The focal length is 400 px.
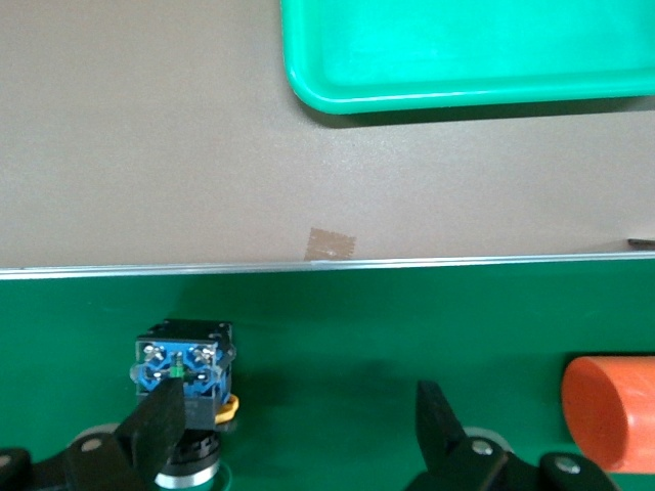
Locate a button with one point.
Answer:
(184, 373)

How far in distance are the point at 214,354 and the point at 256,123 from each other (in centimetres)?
14.8

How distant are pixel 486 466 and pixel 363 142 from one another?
0.633 ft

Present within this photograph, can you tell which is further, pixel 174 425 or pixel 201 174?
pixel 201 174

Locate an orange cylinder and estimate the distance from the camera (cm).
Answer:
[609, 409], 16.1 cm

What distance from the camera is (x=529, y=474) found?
10.0cm

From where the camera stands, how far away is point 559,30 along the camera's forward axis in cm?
23.8

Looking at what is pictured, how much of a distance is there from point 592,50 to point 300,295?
9.05 inches

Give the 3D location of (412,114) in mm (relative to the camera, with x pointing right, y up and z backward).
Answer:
(51, 83, -245)

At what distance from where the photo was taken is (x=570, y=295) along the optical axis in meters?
0.183

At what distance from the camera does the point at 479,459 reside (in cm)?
10.0

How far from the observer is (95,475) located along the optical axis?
0.094m

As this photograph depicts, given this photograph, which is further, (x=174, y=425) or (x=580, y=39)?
(x=580, y=39)

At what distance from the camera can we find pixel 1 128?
0.249m

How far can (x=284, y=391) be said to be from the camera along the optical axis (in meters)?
0.190

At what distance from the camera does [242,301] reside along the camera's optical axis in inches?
7.34

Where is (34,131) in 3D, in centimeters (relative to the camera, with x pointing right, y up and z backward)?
(-18.8, 7.4, -24.9)

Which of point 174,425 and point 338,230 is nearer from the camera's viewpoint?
point 174,425

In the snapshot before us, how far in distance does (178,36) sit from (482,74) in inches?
7.42
